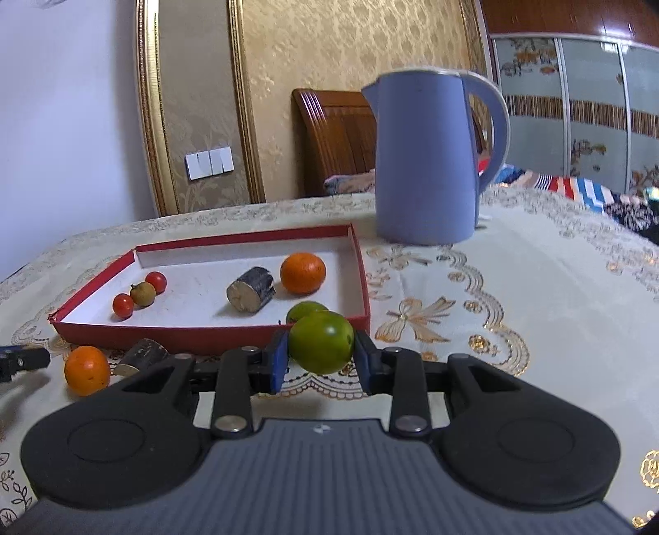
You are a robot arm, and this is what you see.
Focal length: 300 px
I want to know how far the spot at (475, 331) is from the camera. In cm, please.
21.9 cm

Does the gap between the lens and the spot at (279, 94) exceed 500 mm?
yes

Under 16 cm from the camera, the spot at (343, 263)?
no

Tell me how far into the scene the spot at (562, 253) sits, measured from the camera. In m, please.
0.312 m

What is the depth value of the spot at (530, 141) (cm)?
265.7 cm

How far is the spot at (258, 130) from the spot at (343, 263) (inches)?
39.3 in

